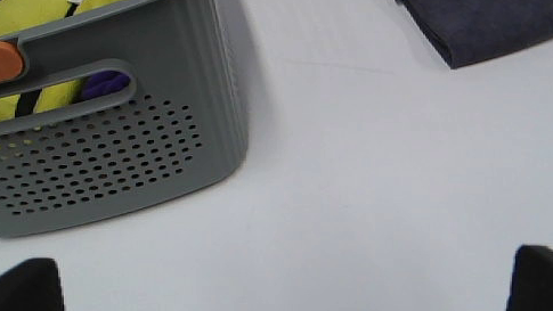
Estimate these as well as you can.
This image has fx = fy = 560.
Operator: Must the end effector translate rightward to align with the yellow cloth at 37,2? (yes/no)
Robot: no
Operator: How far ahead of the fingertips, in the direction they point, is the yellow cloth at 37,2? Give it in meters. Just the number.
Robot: 0.382
